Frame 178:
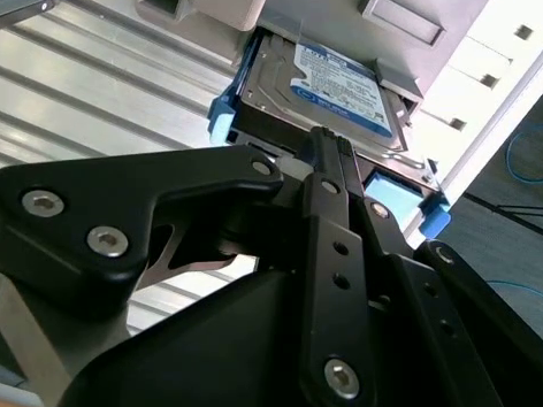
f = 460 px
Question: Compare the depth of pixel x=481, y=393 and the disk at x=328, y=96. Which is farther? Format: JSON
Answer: {"estimate": "disk at x=328, y=96"}

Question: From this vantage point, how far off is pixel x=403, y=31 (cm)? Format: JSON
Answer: {"estimate_cm": 29.8}

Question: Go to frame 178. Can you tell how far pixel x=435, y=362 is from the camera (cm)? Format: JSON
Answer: {"estimate_cm": 7.4}

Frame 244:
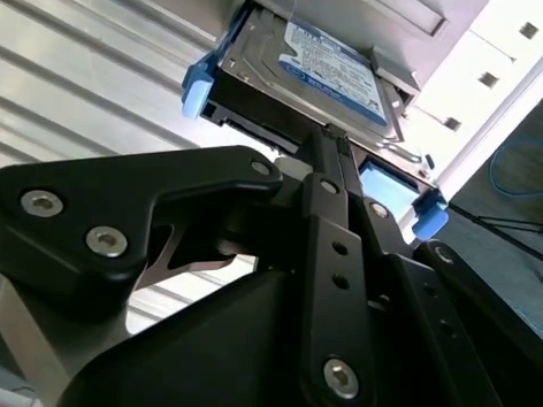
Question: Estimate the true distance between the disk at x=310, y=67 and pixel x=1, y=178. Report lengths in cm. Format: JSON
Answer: {"estimate_cm": 16.4}

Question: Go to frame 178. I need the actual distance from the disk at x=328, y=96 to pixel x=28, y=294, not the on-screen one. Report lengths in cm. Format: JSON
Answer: {"estimate_cm": 18.9}

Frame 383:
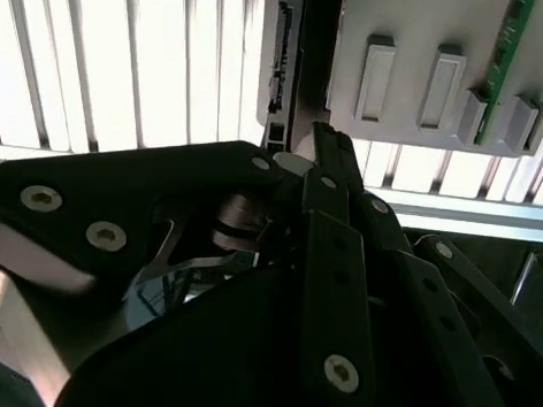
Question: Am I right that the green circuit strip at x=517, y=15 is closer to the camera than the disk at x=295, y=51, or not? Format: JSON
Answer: {"estimate": false}

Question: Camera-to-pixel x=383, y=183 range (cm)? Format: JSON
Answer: {"estimate_cm": 36.8}

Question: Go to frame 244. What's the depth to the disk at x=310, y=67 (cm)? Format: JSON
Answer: {"estimate_cm": 21.5}

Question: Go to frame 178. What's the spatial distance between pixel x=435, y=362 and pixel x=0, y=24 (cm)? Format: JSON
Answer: {"estimate_cm": 29.8}

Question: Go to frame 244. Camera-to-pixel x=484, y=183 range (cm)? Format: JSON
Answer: {"estimate_cm": 127.3}

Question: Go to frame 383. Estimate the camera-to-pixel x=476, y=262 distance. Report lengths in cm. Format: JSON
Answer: {"estimate_cm": 143.6}

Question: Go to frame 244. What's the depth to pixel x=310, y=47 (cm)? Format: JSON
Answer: {"estimate_cm": 24.0}

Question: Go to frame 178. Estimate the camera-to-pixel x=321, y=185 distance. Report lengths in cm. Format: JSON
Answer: {"estimate_cm": 11.7}

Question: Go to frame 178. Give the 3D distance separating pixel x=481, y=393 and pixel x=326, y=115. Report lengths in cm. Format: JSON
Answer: {"estimate_cm": 15.9}

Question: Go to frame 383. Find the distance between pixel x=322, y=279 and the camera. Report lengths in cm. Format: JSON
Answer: {"estimate_cm": 8.1}

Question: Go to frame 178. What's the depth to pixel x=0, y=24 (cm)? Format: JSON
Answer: {"estimate_cm": 26.7}

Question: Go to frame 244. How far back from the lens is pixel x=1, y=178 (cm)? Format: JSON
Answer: {"estimate_cm": 7.7}

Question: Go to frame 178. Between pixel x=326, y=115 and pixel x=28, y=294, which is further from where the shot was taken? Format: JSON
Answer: {"estimate": "pixel x=326, y=115"}

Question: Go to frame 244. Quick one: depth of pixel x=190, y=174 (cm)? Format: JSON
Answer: {"estimate_cm": 9.9}

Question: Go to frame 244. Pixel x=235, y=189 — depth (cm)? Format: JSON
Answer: {"estimate_cm": 10.3}

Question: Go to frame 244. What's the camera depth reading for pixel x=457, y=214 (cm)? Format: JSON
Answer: {"estimate_cm": 132.6}

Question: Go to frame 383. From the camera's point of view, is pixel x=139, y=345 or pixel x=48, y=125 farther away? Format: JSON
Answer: {"estimate": "pixel x=48, y=125"}

